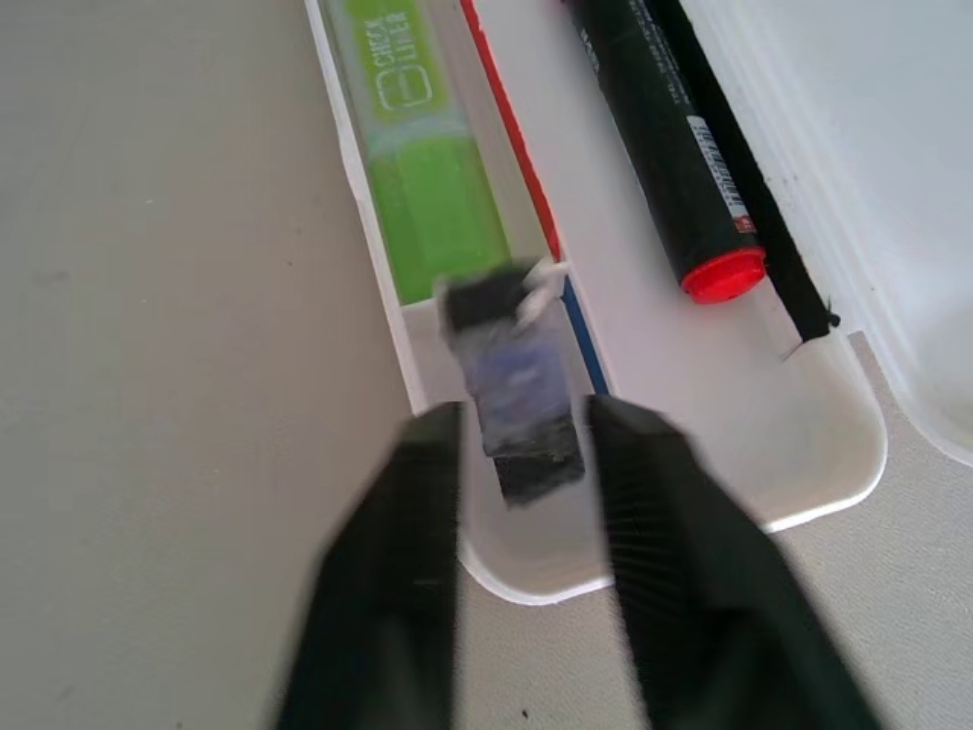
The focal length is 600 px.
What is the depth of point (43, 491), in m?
0.140
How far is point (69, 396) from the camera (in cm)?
14.7
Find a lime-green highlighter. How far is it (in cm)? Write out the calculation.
Position in the image: (427, 175)
Endpoints: (365, 152), (467, 124)
Size in pixels = √((467 − 365)² + (152 − 124)²) = 106 px
Physical size ≈ 2.5 cm
Depth = focal length × physical size / size in pixels = 600 × 2.5 / 106 = 14.2 cm
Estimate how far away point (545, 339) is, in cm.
10.0
